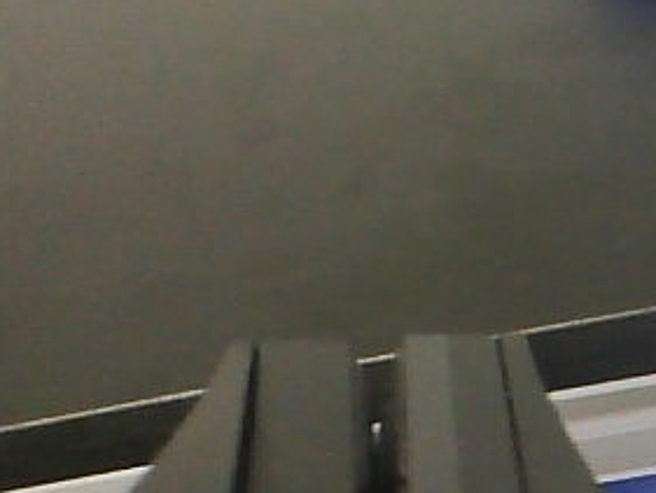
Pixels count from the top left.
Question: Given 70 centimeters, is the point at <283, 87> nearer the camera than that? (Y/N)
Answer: Y.

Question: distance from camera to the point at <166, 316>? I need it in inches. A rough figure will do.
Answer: 12 inches.

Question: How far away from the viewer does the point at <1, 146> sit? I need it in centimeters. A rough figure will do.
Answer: 39 centimeters.

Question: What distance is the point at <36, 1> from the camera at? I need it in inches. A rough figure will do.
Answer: 18 inches.

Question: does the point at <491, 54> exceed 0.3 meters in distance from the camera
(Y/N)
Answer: Y.

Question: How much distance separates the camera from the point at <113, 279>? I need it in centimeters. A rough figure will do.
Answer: 33 centimeters.

